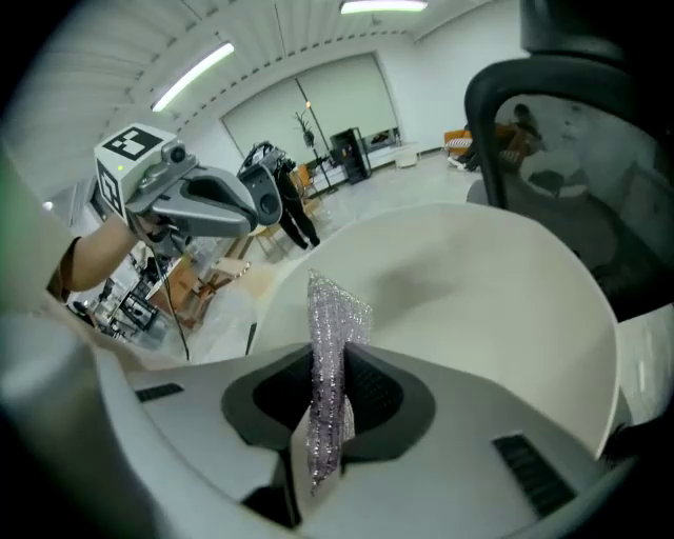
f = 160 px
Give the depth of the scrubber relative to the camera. 0.11 m.
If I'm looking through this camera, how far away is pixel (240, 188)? 0.16 m.
